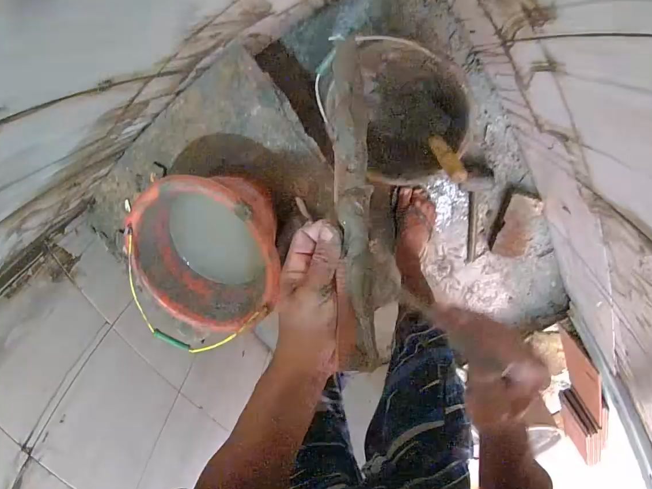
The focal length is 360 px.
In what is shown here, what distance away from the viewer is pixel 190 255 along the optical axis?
64.7 centimetres

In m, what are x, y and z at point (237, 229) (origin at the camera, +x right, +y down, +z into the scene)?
(-0.160, -0.028, 0.628)

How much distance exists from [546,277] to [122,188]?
1198mm

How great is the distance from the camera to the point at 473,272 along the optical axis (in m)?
1.000

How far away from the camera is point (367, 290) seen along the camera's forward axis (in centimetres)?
29.0

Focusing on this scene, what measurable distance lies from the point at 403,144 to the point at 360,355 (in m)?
0.564

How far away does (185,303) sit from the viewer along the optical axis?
2.151 feet

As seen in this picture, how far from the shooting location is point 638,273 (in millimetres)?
363

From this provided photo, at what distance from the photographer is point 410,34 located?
0.715 m

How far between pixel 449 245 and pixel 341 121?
71.9 cm

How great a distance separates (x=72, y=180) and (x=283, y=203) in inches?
16.80

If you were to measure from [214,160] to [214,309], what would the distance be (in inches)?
11.36

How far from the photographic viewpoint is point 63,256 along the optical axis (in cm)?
72.9

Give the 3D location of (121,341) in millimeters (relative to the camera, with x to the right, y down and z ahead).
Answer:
(-508, 232, 746)

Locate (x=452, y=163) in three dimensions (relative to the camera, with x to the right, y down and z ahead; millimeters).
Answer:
(226, -147, 598)

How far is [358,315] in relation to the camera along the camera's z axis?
0.931ft

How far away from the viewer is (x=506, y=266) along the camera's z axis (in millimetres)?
964
